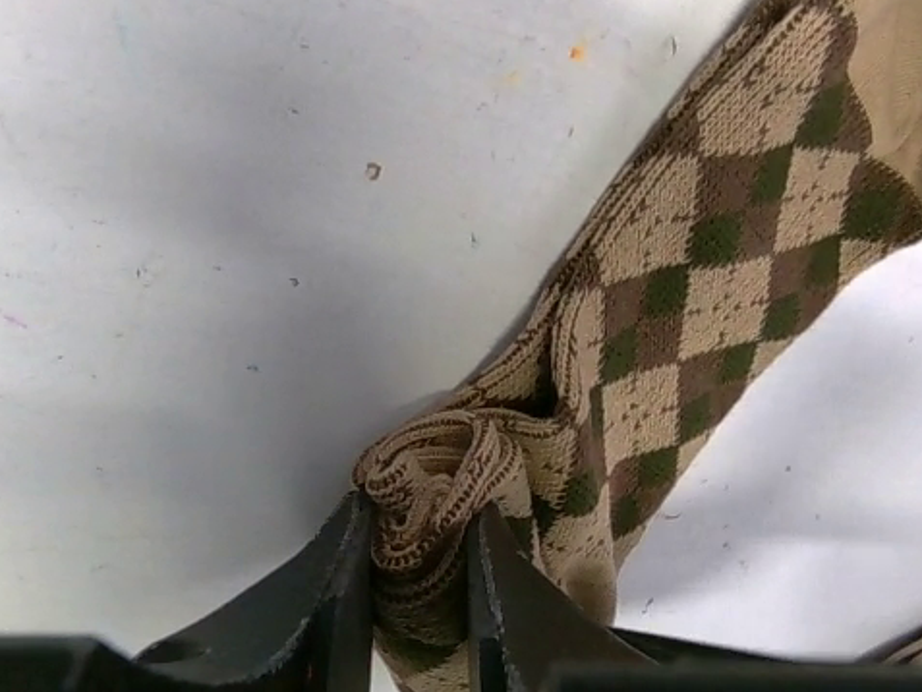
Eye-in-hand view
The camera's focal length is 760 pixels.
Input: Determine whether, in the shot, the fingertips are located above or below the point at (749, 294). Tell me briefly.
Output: The fingertips appear below the point at (749, 294) in the shot.
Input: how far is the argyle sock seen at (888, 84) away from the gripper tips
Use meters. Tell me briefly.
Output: Estimated at 0.137 meters.
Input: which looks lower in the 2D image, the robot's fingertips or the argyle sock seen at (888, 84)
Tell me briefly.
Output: The robot's fingertips are lower in the 2D image.
